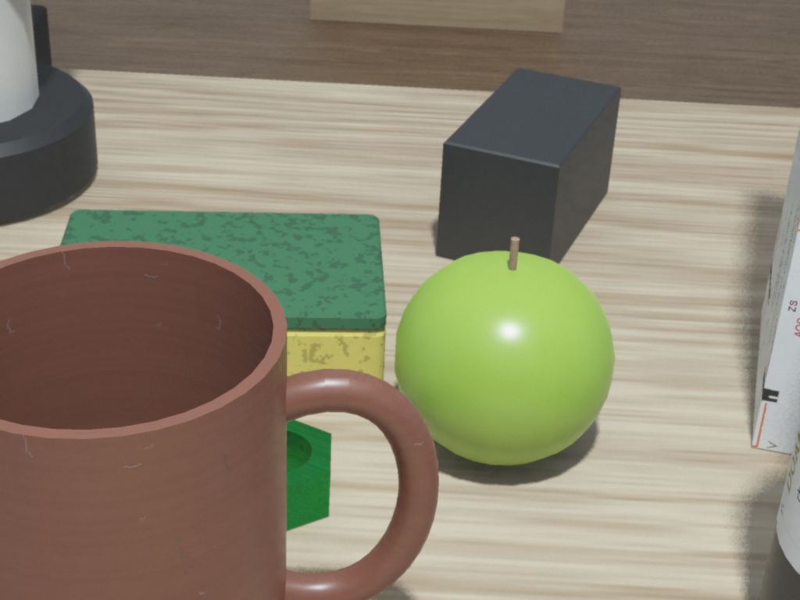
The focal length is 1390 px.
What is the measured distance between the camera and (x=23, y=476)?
0.275 meters

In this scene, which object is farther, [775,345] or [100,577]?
[775,345]

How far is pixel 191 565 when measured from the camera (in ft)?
0.965

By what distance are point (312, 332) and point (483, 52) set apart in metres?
2.253

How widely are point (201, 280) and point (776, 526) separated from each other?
6.21 inches

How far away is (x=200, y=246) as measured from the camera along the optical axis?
1.578 ft

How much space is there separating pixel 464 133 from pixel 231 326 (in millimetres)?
220

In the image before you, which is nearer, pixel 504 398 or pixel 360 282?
pixel 504 398

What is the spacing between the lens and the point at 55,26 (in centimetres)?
266.0

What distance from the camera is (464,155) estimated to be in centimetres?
52.6

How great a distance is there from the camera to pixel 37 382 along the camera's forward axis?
13.60 inches

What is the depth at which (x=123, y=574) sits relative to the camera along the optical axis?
0.288 meters

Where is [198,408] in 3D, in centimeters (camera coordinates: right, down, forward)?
(-4.0, 2.2, 27.9)

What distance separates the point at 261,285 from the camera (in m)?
0.322

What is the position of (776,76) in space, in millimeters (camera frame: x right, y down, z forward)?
(705, -417, 2601)

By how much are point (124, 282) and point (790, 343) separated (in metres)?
0.208

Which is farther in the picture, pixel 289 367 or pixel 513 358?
pixel 289 367
